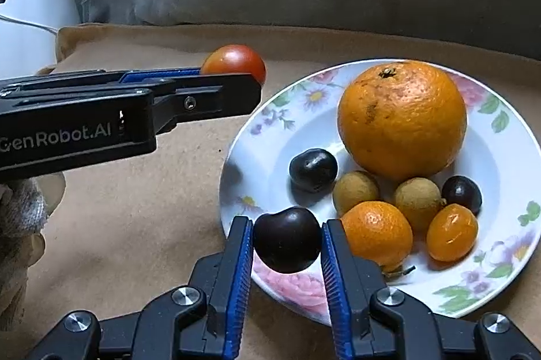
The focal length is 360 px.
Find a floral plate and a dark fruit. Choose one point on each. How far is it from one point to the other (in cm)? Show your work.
Floral plate: at (499, 156), depth ≈ 17.7 cm
Dark fruit: at (288, 239), depth ≈ 11.2 cm
Gap in the image plane ≈ 12.4 cm
Depth gap = 17.7 - 11.2 = 6.5 cm
Straight-line distance = √(gap in the image plane² + depth gap²) = √(12.4² + 6.5²) = 14.0 cm
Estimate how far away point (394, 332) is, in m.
0.067
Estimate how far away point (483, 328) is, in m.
0.061
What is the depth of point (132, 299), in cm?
18.4
